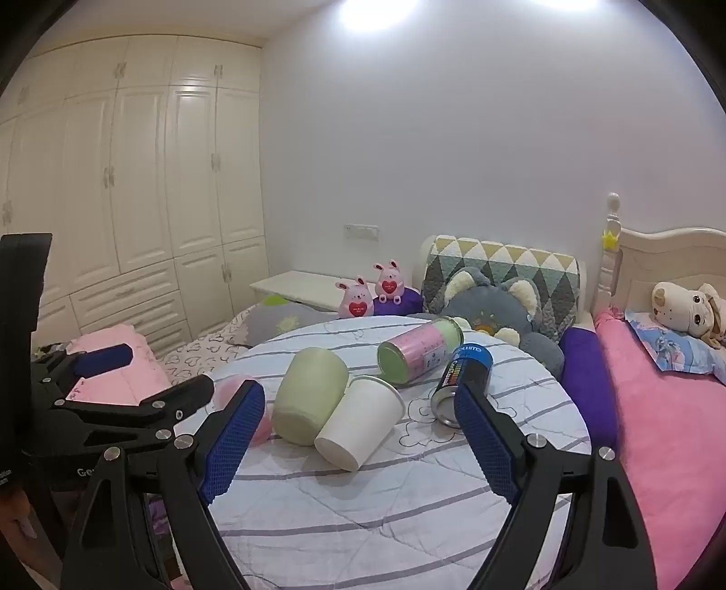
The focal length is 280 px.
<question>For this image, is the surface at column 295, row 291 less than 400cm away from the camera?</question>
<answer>Yes.</answer>
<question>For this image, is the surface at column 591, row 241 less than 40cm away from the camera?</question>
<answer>No.</answer>
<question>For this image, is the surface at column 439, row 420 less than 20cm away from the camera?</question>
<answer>No.</answer>
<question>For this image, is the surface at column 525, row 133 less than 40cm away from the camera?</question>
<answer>No.</answer>
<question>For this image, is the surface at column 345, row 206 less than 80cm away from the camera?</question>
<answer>No.</answer>
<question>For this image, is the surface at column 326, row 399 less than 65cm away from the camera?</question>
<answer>Yes.</answer>
